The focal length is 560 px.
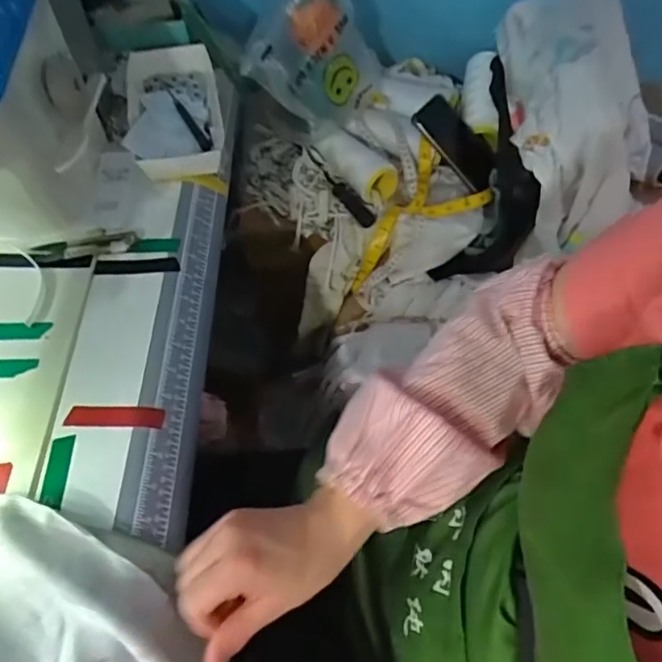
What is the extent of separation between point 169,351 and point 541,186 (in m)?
0.510

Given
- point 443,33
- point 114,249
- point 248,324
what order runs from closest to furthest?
point 114,249 < point 443,33 < point 248,324

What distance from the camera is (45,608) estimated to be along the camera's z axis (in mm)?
374

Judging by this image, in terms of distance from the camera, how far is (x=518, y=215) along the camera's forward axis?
0.836 meters

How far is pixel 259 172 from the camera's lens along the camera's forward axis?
85.2cm

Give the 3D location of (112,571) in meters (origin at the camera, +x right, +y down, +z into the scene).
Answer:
(-0.149, 0.164, 0.382)

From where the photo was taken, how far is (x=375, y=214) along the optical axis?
80.0 centimetres

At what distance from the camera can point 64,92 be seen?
20.05 inches

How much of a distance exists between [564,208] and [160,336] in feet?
1.868

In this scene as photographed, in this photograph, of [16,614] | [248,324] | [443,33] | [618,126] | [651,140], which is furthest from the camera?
[248,324]

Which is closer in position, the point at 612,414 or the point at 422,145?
the point at 612,414

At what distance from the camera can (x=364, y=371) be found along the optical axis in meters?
0.796

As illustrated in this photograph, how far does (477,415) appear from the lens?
0.397 m

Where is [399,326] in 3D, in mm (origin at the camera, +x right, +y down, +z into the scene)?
(101, -7, 819)

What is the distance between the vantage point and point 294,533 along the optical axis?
378mm

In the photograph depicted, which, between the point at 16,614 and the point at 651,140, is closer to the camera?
the point at 16,614

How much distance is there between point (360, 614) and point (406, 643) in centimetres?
8.1

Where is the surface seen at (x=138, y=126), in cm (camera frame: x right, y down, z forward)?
(-20.9, -22.2, 60.7)

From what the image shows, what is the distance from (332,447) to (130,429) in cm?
16.1

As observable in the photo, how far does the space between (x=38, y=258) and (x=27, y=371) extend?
12.7 centimetres

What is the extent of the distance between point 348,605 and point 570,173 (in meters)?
0.590

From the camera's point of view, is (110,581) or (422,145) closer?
(110,581)

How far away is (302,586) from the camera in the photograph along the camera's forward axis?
36.9cm
